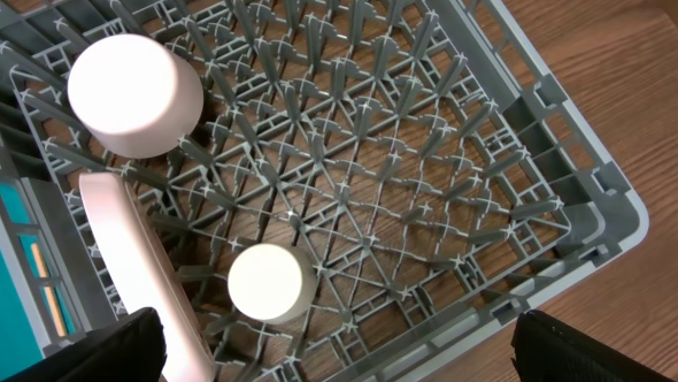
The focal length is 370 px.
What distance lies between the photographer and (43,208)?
35.1 cm

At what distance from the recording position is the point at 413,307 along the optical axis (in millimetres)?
380

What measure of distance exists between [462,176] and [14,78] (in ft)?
1.667

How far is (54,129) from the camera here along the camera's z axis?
1.371ft

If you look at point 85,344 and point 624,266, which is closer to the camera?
point 85,344

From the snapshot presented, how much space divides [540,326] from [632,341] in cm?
42.6

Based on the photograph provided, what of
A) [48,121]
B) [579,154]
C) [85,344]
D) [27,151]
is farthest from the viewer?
[48,121]

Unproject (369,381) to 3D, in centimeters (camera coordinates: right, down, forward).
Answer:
(2.7, 16.5, 32.1)

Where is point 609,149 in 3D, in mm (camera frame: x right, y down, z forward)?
(316, -49, 431)

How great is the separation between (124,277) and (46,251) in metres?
0.185

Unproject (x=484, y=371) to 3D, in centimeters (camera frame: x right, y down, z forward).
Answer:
(15.2, 18.8, 38.4)

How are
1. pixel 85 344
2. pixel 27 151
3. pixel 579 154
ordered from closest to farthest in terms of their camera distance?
pixel 85 344
pixel 579 154
pixel 27 151

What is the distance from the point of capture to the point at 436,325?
1.212 feet

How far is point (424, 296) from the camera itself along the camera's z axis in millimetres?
384

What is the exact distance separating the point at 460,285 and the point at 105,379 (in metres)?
0.370

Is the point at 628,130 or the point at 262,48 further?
the point at 628,130

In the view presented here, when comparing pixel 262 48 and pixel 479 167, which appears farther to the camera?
pixel 479 167

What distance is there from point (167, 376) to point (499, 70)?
39.2 cm

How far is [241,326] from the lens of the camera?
378 mm

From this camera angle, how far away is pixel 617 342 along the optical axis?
15.35 inches

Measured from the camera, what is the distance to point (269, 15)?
0.434 metres

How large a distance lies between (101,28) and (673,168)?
684 mm

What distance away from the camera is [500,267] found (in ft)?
1.303
